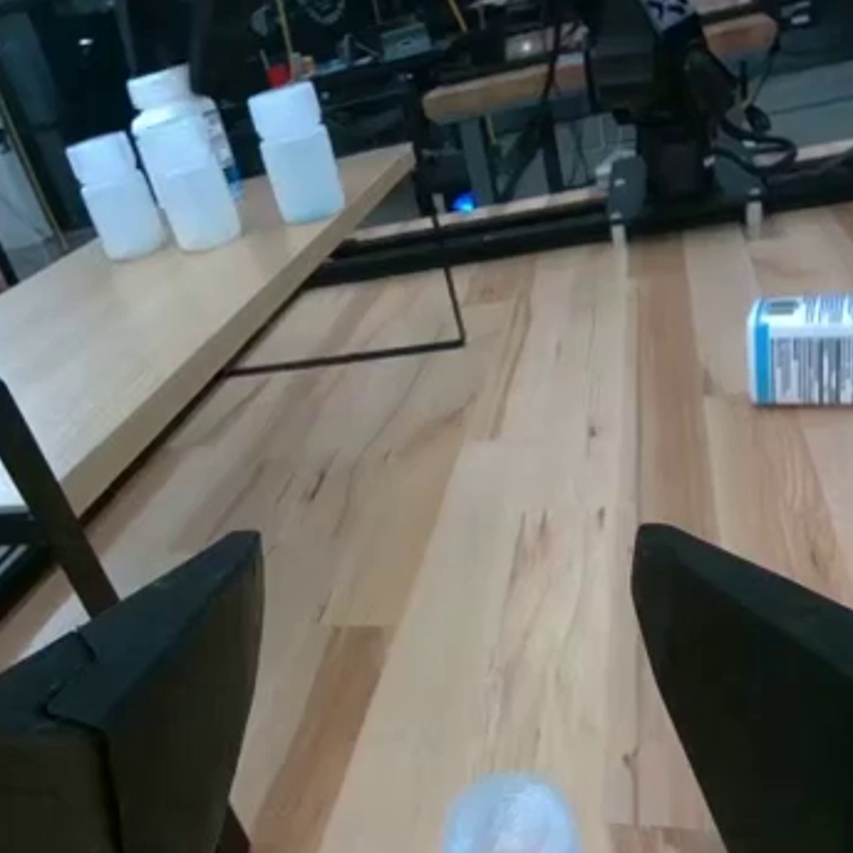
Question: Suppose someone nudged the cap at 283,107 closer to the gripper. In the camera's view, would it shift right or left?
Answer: right

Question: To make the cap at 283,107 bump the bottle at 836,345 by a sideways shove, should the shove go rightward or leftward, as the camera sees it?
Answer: rightward

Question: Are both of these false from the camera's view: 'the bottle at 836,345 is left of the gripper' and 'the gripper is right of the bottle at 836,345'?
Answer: yes

